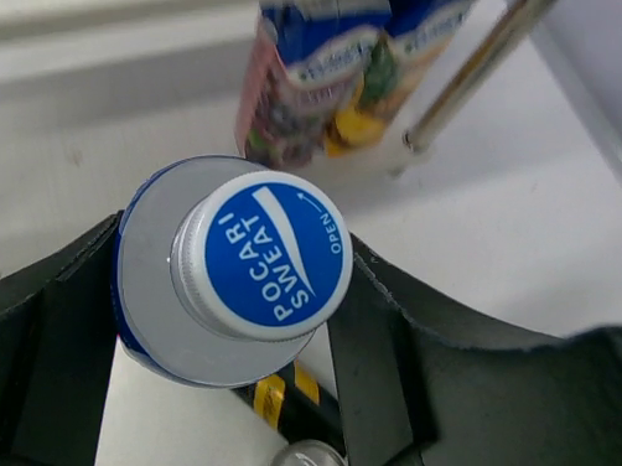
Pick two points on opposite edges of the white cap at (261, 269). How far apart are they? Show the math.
True size ~ 2.9 cm
Endpoints: (261, 171), (261, 340)
Size in the image = 340 - 171 = 169 px
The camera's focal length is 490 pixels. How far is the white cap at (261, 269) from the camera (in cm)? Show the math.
Depth = focal length * true size / size in the image = 490 * 2.9 / 169 = 8.4 cm
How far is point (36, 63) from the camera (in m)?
0.592
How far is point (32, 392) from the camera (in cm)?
8.2
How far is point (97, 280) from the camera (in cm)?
11.4
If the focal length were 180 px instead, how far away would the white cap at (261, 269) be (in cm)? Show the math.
Depth = focal length * true size / size in the image = 180 * 2.9 / 169 = 3.1 cm
